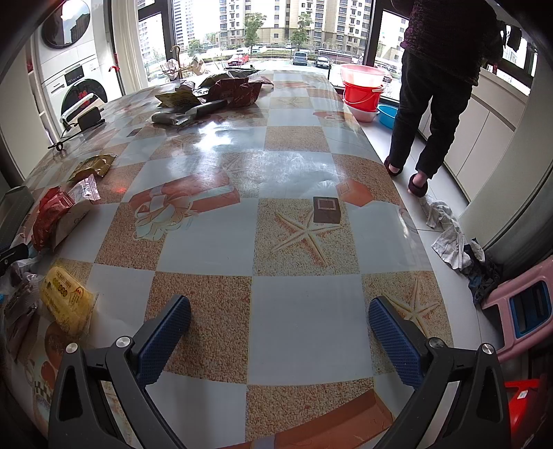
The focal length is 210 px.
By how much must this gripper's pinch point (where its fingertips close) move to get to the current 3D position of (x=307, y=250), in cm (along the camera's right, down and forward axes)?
(1.7, -2.8, 0.4)

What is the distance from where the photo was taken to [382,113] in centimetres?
136.4

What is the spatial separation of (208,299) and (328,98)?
0.356 meters

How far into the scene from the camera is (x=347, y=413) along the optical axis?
75mm

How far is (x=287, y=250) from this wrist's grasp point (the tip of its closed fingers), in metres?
0.028

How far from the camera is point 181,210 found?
15.3cm

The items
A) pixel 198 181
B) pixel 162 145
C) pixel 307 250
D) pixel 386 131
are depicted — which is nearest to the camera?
pixel 307 250

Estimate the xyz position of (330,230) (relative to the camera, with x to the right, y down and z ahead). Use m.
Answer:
(0.036, -0.004, 0.142)

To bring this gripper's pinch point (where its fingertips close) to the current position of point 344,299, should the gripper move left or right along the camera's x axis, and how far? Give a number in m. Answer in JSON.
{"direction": "right", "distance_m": 0.036}

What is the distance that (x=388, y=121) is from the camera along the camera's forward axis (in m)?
1.369

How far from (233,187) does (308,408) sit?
15.9 cm

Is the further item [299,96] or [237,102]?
[299,96]

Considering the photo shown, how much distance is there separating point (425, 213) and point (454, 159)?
0.579 m

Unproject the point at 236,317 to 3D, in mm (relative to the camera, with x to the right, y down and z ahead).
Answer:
(-23, 44, 109)

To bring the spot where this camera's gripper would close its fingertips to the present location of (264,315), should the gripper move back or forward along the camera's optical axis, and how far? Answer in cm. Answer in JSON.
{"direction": "back", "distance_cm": 2.0}

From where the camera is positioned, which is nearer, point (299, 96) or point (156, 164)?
point (156, 164)

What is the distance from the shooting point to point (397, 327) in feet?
0.257

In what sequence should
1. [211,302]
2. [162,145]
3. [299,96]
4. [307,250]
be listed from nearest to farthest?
1. [211,302]
2. [307,250]
3. [162,145]
4. [299,96]

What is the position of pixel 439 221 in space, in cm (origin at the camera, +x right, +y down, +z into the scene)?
(83.6, -7.5, 87.7)

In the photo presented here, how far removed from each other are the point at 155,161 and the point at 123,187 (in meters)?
0.046

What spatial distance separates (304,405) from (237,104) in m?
0.345

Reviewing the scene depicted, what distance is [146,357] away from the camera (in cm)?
6.0

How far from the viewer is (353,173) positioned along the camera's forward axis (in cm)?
17.9

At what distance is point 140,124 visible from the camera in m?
0.264

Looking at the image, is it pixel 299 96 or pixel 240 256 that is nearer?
pixel 240 256

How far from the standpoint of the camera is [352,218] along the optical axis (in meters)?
0.148

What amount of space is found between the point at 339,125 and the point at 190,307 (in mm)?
256
